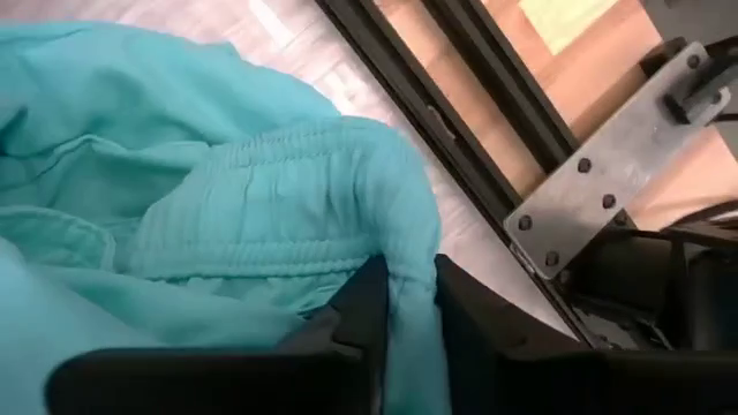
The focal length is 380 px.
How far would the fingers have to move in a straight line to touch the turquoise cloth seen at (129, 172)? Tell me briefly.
The gap is 13.4 cm.
